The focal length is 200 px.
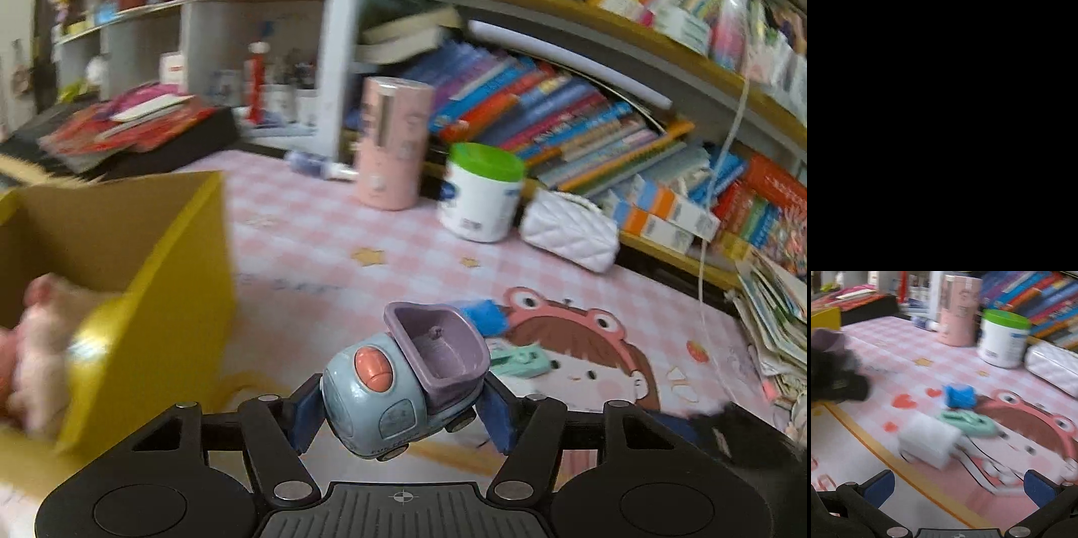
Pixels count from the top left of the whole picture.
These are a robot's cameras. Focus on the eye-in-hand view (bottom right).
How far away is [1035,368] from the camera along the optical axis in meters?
0.36

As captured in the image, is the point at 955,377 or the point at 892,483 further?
the point at 955,377

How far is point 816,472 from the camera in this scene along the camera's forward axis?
0.17 m

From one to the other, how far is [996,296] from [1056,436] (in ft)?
1.37

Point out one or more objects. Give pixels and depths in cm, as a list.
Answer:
- white block [929, 443]: 18.8 cm

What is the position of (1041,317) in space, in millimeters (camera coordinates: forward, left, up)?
(440, -234, 219)

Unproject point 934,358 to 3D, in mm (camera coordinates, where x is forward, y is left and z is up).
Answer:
(395, 20, 89)

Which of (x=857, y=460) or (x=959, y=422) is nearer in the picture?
(x=857, y=460)

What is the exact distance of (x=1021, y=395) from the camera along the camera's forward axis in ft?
1.04

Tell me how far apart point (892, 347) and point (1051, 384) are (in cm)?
33.8

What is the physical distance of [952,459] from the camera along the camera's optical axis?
8.14 inches

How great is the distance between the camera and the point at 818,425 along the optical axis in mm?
227

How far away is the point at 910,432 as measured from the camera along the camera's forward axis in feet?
0.65

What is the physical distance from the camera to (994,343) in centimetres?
36.8

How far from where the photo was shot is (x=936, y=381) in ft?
1.08

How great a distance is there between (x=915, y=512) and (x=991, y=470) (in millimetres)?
87

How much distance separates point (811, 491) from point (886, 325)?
57.9 centimetres

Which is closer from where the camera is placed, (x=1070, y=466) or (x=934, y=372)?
(x=1070, y=466)
